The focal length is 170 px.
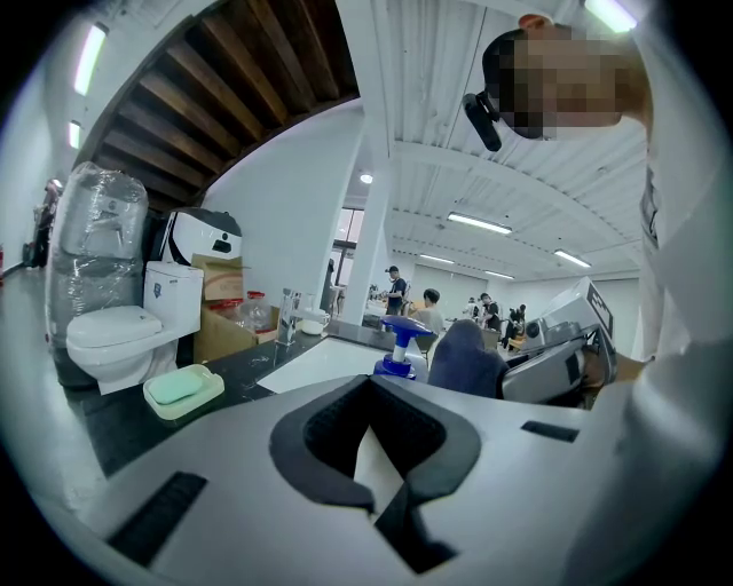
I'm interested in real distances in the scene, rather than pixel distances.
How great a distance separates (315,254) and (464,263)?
13.414 feet

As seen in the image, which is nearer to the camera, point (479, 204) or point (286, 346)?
point (286, 346)

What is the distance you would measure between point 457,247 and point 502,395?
4827 millimetres

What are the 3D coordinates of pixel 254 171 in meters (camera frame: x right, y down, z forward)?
(-1.048, -1.143, 1.263)

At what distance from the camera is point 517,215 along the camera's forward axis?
2379 millimetres

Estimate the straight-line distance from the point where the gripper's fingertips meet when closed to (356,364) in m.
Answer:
0.431

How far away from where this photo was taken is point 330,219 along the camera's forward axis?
122.4 cm

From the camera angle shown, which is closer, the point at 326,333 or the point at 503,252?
the point at 326,333

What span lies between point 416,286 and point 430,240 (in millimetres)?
1246

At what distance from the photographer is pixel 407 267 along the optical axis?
4.423 metres

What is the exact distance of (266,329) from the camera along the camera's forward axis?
115.8 centimetres

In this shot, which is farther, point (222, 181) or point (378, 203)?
point (378, 203)

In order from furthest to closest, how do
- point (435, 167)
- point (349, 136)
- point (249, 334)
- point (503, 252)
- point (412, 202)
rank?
point (503, 252)
point (412, 202)
point (435, 167)
point (349, 136)
point (249, 334)

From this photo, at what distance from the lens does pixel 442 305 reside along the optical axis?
428.8cm

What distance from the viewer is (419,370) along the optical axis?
0.516m

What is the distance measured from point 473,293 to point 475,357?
497.6cm

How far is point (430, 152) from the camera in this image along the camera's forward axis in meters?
1.659

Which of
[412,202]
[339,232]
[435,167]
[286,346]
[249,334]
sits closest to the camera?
[286,346]

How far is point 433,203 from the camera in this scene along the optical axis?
296.8 centimetres

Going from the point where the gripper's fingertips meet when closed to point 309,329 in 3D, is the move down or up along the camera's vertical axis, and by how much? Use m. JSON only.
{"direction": "down", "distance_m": 0.089}

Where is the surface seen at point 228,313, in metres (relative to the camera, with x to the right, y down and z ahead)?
(-0.836, 0.127, 0.885)

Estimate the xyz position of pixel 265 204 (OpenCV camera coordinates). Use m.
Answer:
(-0.856, -0.747, 1.252)

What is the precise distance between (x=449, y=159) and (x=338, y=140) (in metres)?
1.314

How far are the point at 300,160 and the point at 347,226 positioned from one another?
4.480 metres

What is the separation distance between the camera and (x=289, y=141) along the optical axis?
4.093 feet

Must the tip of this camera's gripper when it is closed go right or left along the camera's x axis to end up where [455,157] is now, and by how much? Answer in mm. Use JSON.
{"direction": "right", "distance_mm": 1051}

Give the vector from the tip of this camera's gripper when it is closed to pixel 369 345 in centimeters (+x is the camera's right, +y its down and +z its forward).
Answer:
(0.5, 16.5, 58.2)
